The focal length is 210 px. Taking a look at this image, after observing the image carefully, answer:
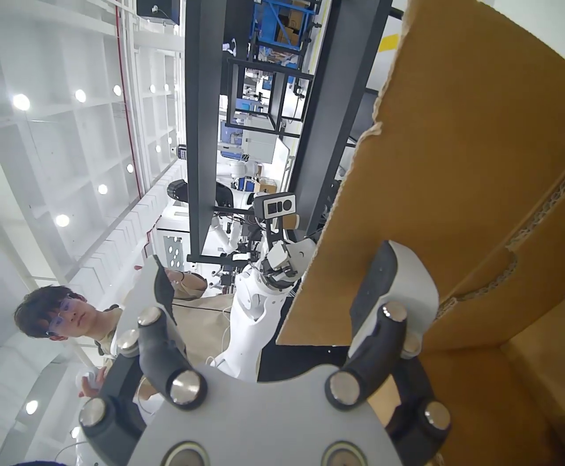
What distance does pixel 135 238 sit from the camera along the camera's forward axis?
186.44 inches

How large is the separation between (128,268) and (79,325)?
15.207 feet

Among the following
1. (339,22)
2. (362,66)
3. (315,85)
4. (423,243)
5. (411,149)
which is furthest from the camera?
(315,85)

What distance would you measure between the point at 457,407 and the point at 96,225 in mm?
5720

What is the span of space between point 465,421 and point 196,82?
630 mm

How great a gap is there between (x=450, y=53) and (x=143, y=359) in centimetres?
14.7

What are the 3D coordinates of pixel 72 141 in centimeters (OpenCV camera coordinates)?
(-349.3, -166.2, 341.8)

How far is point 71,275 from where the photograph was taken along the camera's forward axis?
149.02 inches

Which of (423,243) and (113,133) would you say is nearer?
(423,243)

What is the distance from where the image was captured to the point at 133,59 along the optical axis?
145.59 inches

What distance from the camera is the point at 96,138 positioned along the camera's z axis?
12.618 ft

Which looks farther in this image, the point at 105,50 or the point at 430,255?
the point at 105,50

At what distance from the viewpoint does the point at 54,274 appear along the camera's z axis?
3362 mm

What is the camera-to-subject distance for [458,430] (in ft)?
0.55

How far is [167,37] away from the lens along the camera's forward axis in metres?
3.52

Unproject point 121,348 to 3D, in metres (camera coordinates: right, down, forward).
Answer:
(-0.055, 0.040, 0.075)

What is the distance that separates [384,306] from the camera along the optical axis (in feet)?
0.24

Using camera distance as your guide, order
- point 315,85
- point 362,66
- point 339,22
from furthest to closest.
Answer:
point 315,85 > point 339,22 > point 362,66

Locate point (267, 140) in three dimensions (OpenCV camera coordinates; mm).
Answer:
(-76, -922, 2025)

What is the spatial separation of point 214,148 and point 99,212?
199.83 inches

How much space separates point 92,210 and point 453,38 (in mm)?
5579

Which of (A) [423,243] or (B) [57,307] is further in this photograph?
(B) [57,307]

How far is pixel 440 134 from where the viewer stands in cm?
8.0
